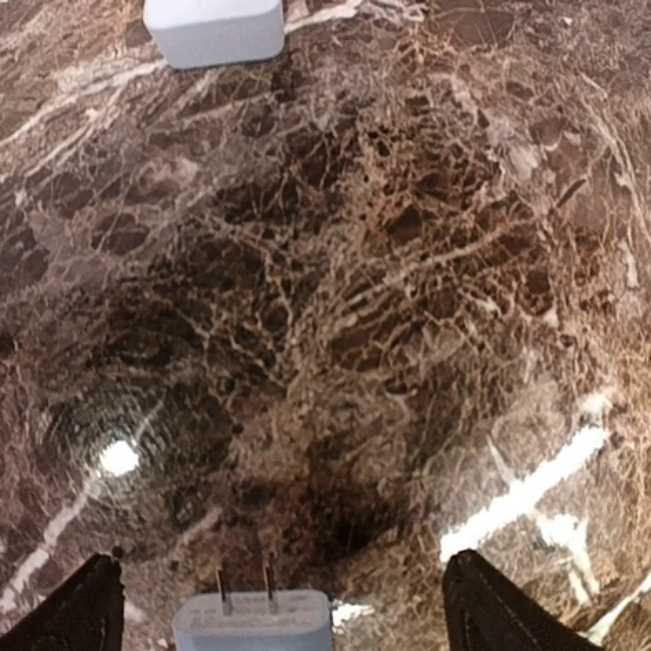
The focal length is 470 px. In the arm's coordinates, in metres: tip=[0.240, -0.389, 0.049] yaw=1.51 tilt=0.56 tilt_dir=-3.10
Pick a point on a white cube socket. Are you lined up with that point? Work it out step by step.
White cube socket: at (197, 33)
Going straight down, the gripper lands at: (297, 537)
Offset right in the image ≈ -0.026 m
Offset up in the image ≈ 0.150 m
Image right, in the arm's axes = (cos(yaw), sin(yaw)) = (cos(1.51), sin(1.51)) = (0.061, 0.998)
Image up, in the arm's axes = (-sin(yaw), cos(yaw)) = (-0.998, 0.061)
Move = offset right × image right + offset up × image up = -0.026 × (0.061, 0.998) + 0.150 × (-0.998, 0.061) = (-0.151, -0.017) m
Target = tip + move = (0.240, -0.389) + (-0.151, -0.017) = (0.089, -0.406) m
Distance to move = √((-0.151)² + (-0.017)²) = 0.152 m
Lined up (within 0.02 m)? 0.152 ≥ 0.02, so no
